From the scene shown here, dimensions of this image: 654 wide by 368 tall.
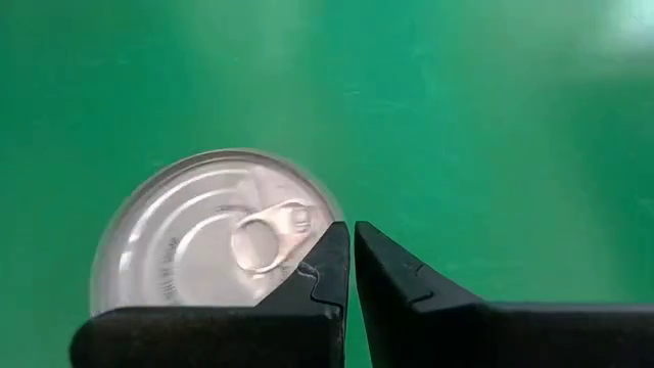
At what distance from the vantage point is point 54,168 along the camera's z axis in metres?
0.16

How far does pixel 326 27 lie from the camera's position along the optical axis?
7.67 inches

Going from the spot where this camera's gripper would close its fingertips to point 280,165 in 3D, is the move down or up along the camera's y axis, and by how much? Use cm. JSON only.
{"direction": "up", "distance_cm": 2.8}

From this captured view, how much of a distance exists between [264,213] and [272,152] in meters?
0.04

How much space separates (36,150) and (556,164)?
0.853ft

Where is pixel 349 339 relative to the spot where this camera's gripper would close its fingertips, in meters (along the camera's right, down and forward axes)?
(-0.001, 0.045, 0.027)

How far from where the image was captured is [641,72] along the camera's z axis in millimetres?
193

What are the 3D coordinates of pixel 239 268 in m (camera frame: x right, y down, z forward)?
(-0.034, 0.033, 0.132)

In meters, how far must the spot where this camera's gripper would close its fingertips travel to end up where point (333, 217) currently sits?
0.04

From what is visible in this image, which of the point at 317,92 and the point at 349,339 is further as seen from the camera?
the point at 317,92

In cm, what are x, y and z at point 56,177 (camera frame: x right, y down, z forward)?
(-12.7, -0.4, 15.5)

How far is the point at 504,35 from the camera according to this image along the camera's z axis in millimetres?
199

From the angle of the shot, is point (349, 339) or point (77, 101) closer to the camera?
point (349, 339)

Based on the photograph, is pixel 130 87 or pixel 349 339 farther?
pixel 130 87

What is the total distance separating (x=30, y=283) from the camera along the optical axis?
0.14 metres

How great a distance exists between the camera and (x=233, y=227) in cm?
13.2

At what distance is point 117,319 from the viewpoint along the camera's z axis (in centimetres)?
3.4

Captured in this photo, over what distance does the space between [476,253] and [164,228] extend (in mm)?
134

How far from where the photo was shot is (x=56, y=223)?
147 millimetres

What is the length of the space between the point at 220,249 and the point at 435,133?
0.12 metres

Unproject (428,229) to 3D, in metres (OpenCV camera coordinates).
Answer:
(0.048, 0.021, 0.154)

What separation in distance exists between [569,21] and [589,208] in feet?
0.41

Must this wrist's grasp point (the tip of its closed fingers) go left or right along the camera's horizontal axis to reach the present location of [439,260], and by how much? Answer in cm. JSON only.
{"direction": "right", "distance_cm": 4.1}

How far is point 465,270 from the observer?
14.8 centimetres
